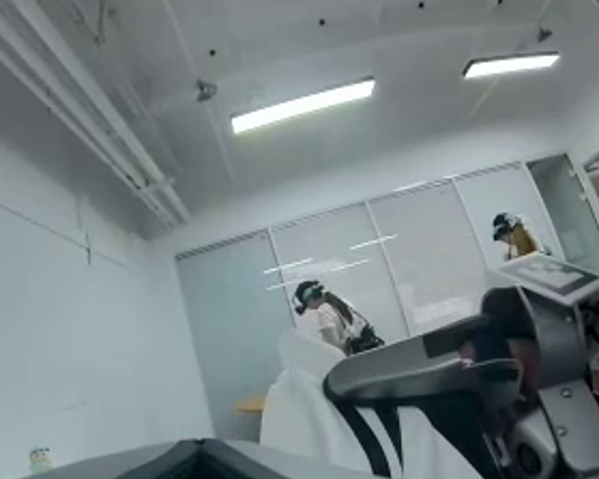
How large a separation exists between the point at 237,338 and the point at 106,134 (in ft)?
7.523

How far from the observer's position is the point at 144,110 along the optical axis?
247.1 centimetres

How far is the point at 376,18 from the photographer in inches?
122.62

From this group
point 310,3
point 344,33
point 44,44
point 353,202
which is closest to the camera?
point 44,44

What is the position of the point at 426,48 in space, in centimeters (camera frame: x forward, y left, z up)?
(335.6, -141.7, 201.3)

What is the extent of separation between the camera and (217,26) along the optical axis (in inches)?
102.57

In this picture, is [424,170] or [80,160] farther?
[424,170]

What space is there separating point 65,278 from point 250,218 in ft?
7.219

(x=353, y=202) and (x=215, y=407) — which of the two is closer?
(x=215, y=407)

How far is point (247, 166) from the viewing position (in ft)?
12.309

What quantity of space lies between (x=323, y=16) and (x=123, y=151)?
2247 mm

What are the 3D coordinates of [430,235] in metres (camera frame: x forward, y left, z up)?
(3.684, -1.446, 0.065)

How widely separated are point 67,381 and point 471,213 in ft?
13.727

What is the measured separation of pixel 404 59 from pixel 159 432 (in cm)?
434.0

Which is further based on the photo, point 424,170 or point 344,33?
point 424,170

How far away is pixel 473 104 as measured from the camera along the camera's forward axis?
4077mm

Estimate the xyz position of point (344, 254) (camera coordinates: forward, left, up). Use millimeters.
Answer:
(3546, -479, -155)

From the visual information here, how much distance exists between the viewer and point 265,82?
3099 millimetres

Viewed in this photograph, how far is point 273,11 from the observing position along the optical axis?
2693 mm

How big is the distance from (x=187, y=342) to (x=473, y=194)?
3655mm

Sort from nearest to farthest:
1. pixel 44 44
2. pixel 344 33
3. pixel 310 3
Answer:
pixel 44 44, pixel 310 3, pixel 344 33

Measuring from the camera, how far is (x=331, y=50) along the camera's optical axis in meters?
3.005

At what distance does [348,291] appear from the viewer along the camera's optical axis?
343.1cm
